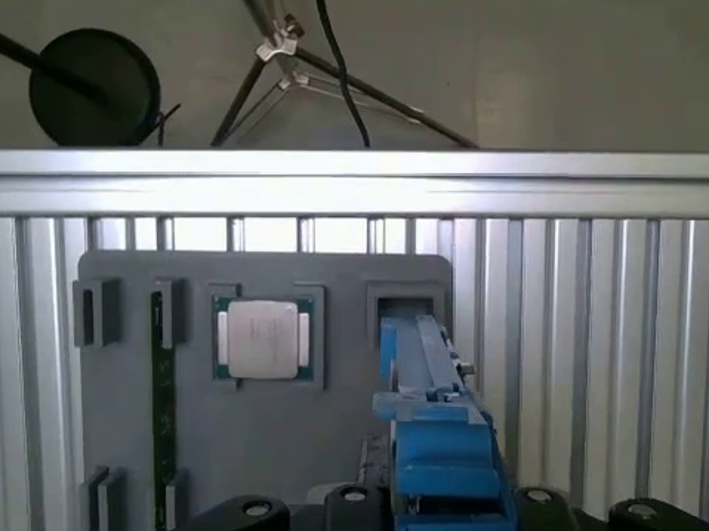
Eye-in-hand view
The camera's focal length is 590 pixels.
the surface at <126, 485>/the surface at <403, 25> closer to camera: The surface at <126, 485>
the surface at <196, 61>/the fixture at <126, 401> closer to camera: The fixture at <126, 401>
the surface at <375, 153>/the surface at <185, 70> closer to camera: The surface at <375, 153>
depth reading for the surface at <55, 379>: 33 centimeters
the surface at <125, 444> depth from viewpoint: 32 centimeters
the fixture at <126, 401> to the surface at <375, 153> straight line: 19 centimeters
